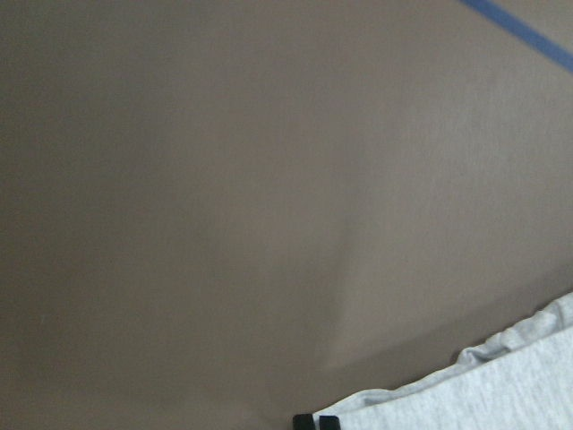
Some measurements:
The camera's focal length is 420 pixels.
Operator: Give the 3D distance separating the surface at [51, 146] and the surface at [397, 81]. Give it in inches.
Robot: 6.5 in
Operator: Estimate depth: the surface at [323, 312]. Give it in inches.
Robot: 7.5 in
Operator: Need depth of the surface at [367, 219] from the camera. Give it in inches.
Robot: 7.9 in
